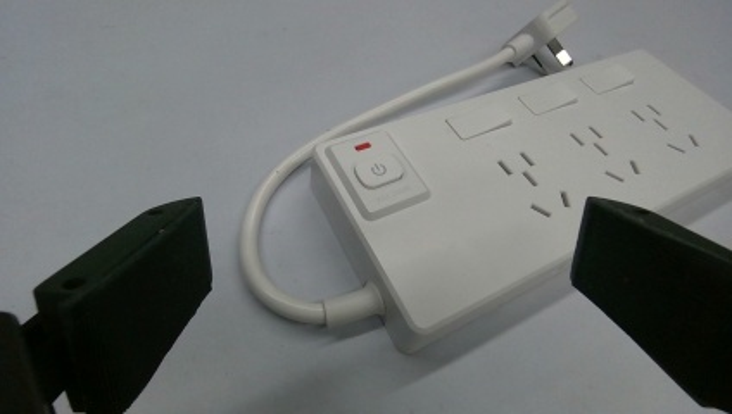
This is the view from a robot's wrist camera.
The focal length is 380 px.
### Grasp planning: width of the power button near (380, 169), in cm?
1.9 cm

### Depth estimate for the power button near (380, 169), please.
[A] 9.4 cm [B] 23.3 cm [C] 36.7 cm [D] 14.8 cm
D

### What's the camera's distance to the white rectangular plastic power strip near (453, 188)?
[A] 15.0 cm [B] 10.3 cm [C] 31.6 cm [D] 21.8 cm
A

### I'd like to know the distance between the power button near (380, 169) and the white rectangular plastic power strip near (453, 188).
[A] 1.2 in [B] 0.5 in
A

